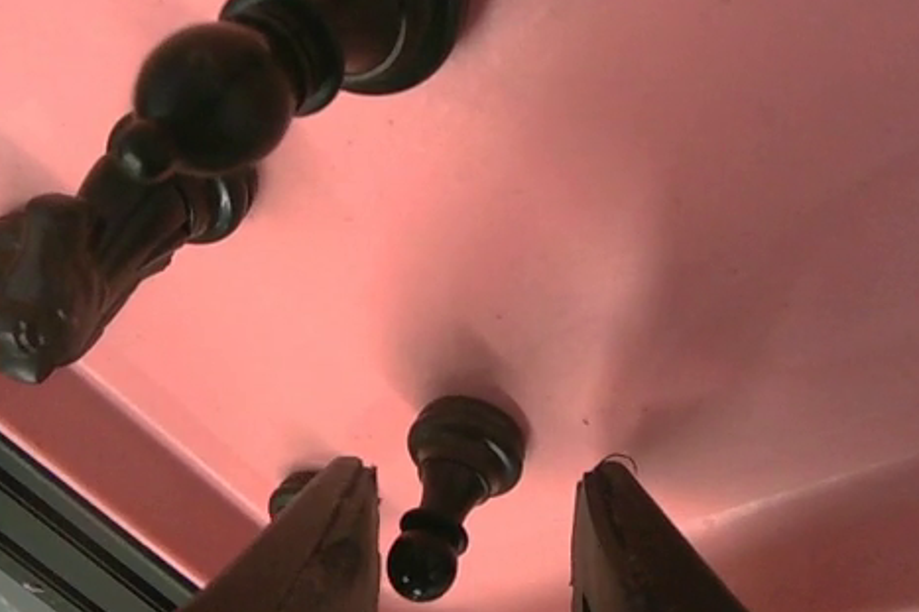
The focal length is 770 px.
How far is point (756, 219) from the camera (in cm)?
7.5
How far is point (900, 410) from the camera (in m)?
0.081
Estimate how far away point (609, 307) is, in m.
0.086
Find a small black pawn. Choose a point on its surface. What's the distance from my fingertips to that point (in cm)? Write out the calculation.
Where the fingertips would meet: at (483, 502), depth ≈ 9.5 cm
Small black pawn: at (449, 487), depth ≈ 9.6 cm
Ahead = object depth − fingertip depth = 9.6 − 9.5 = 0.1 cm
Right of the fingertips ≈ -0.4 cm
Down from the fingertips ≈ -0.2 cm
Total distance = √(ahead² + right² + down²) = √(0.1² + (-0.4)² + (-0.2)²) = 0.5 cm
